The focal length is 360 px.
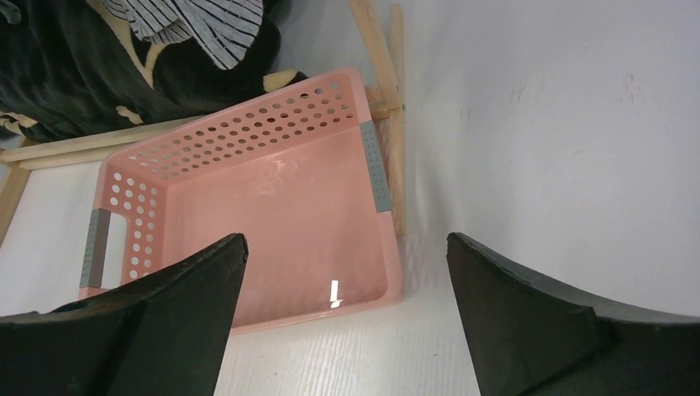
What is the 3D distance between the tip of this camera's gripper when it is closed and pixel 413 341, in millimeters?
190

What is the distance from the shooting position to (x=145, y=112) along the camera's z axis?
1.452ft

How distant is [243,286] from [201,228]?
0.09 m

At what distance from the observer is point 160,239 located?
413mm

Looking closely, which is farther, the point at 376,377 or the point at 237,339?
the point at 237,339

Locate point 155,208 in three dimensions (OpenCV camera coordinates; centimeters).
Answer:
(-22.8, 1.1, 42.0)

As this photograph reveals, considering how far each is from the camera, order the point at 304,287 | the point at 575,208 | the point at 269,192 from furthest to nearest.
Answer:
the point at 269,192, the point at 304,287, the point at 575,208

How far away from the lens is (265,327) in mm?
256

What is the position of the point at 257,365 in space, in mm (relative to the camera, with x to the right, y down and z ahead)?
(-86, 157, 334)

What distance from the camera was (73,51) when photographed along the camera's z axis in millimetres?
362

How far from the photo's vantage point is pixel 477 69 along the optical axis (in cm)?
37.1

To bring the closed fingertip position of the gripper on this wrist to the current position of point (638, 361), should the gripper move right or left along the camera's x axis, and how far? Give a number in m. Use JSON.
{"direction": "right", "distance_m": 0.045}

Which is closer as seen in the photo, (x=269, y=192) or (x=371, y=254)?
(x=371, y=254)

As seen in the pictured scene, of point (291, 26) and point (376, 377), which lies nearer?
point (376, 377)

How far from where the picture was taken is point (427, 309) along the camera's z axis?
304 mm

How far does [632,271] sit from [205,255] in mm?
305

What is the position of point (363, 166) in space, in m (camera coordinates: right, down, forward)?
(0.016, -0.034, 0.369)

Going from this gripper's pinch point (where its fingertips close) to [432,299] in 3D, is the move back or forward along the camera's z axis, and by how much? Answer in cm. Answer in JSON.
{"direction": "forward", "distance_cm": 15.6}

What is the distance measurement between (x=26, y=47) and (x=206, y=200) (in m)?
0.25

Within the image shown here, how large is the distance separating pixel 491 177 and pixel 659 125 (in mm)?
139

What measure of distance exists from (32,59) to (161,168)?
178mm

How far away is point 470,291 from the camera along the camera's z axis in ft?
0.40

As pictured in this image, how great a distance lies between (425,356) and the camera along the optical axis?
29.2 cm

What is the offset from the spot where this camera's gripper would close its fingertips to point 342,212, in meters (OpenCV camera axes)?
(-0.004, -0.004, 0.209)

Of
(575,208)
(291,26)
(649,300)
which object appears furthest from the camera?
(291,26)

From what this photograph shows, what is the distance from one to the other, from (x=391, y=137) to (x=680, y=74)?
253mm

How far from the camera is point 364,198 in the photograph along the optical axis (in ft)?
1.17
